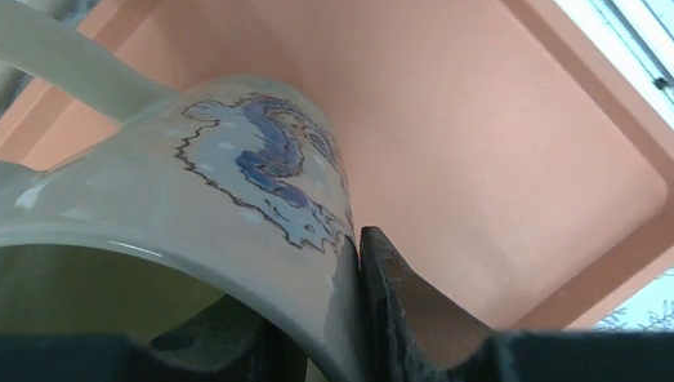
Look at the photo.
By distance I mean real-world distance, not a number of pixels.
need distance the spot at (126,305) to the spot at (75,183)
6.6 cm or so.
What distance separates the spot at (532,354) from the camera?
Roughly 3.4 cm from the viewpoint.
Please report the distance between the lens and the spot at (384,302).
It's about 9.4 cm away.
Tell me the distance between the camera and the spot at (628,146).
22.8 cm from the camera.
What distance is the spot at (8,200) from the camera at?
Close to 8.8 cm.
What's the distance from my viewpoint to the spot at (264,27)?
Maybe 22.7 cm.
